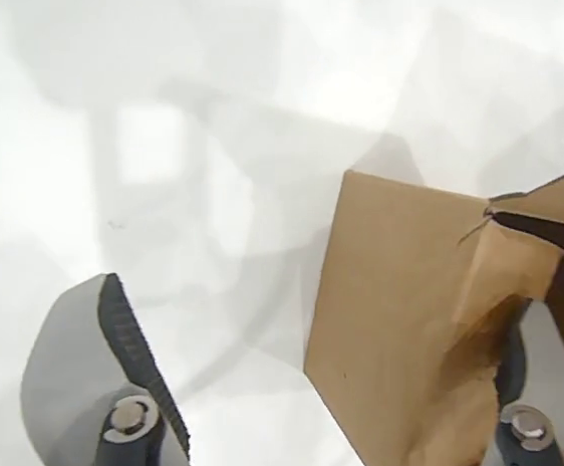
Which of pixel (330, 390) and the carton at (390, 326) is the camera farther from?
Looks like pixel (330, 390).
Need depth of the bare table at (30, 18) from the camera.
That's 5.6 inches.
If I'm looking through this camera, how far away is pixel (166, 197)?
Maybe 6.3 inches.
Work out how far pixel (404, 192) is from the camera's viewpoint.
Around 5.4 inches.
